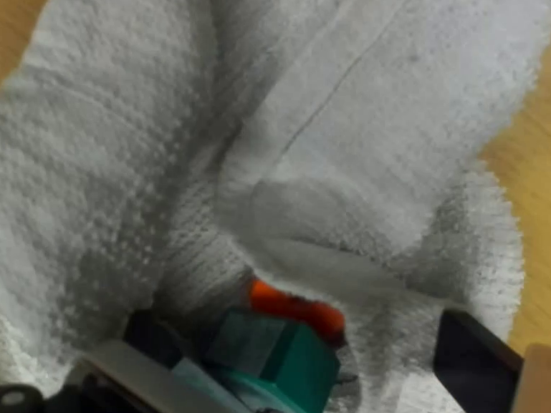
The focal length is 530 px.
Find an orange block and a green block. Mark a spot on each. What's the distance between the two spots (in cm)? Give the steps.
Orange block: at (274, 303), depth ≈ 17.9 cm
Green block: at (271, 361), depth ≈ 16.4 cm
Difference across the image ≈ 1.7 cm
Depth difference = 17.9 - 16.4 = 1.5 cm
Straight-line distance = √(difference across the image² + depth difference²) = √(1.7² + 1.5²) = 2.3 cm
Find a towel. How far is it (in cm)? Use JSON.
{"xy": [221, 138], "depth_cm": 16.3}
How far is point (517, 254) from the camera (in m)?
0.157
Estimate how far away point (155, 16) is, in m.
0.136
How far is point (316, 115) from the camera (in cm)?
15.5
